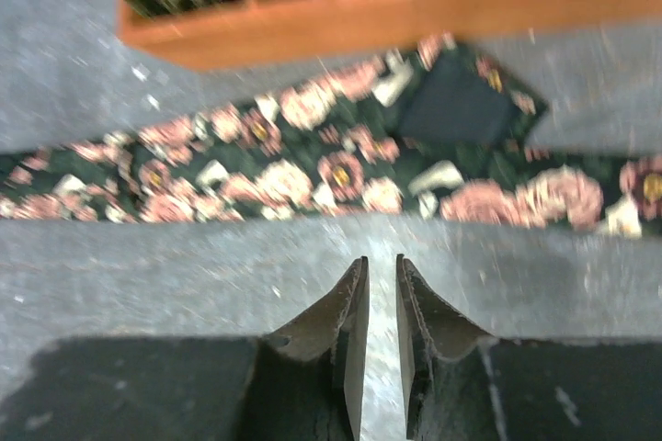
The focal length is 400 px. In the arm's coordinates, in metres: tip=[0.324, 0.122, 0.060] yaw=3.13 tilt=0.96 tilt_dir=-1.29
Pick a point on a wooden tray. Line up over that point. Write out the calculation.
Wooden tray: pixel (254, 31)
Spot straight below the gripper: (421, 257)
Offset right in the image: about -0.070 m
Offset up in the image: about 0.107 m
Image right, in the arm's axes = (cos(yaw), sin(yaw)) = (cos(3.13), sin(3.13)) = (-1.000, 0.012)
Image up, in the arm's axes = (-sin(yaw), cos(yaw)) = (-0.012, -1.000)
Move = offset right * image right + offset up * image up = -0.070 * (-1.000, 0.012) + 0.107 * (-0.012, -1.000) = (0.069, -0.108) m
Goal = tip + move = (0.324, 0.122) + (0.069, -0.108) = (0.393, 0.014) m
Distance to move = sqrt(0.069^2 + (-0.108)^2) = 0.128 m
Lined up before the move (within 0.02 m)? 0.128 >= 0.02, so no
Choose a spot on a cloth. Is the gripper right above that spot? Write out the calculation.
Cloth: pixel (392, 137)
Spot straight below the gripper: (421, 257)
Offset right in the image: about -0.013 m
Offset up in the image: about 0.059 m
Image right, in the arm's axes = (cos(yaw), sin(yaw)) = (cos(3.13), sin(3.13)) = (-1.000, 0.012)
Image up, in the arm's axes = (-sin(yaw), cos(yaw)) = (-0.012, -1.000)
Move = offset right * image right + offset up * image up = -0.013 * (-1.000, 0.012) + 0.059 * (-0.012, -1.000) = (0.012, -0.059) m
Goal = tip + move = (0.324, 0.122) + (0.012, -0.059) = (0.336, 0.063) m
Distance to move = sqrt(0.012^2 + (-0.059)^2) = 0.060 m
Lined up (within 0.02 m)? 0.060 >= 0.02, so no
